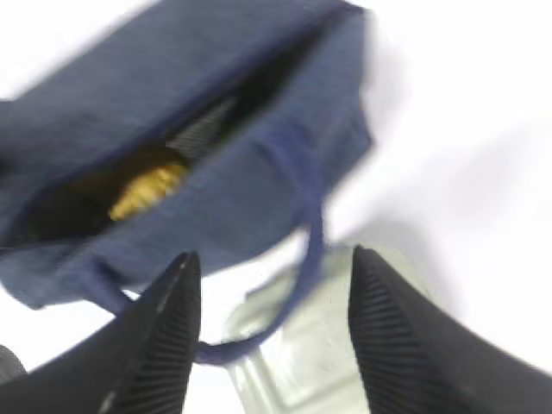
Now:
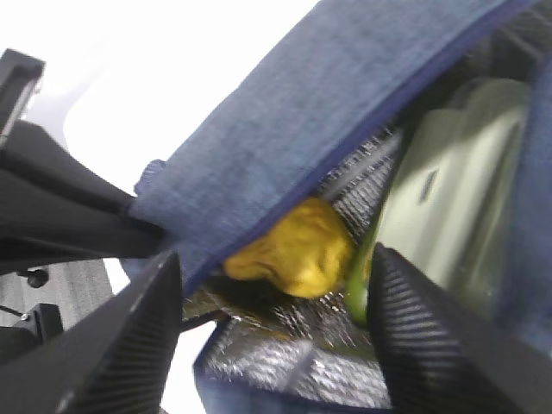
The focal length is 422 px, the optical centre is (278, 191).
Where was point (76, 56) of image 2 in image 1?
out of view
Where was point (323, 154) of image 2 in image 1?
[163, 114]
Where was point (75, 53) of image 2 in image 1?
out of view
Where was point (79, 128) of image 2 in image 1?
out of view
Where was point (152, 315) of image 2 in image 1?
on the gripper
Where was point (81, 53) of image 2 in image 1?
out of view
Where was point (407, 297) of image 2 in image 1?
on the gripper
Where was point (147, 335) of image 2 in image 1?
on the gripper
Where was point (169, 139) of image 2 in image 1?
out of view
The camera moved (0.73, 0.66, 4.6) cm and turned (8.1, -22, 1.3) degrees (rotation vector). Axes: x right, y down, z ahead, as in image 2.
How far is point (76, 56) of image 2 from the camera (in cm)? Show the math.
In image 1: out of view, so can't triangulate
Depth by eye ~ 63.7 cm
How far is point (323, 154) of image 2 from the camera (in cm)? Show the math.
In image 1: (163, 114)
Lens distortion: small
Without the rotation = (163, 114) rotated by (-8.1, 22, -1.3) degrees = (328, 177)
Parallax in y = 177 - 154 = 23 px
Pixels from centre = 177 - 191 = -14 px
Depth = (focal length * move down - pixels from centre * move ahead) / parallax = (422 * 0.66 - (-14) * 4.6) / 23 = (278.52 - (-64.4)) / 23 = 342.92 / 23 = 14.9 cm
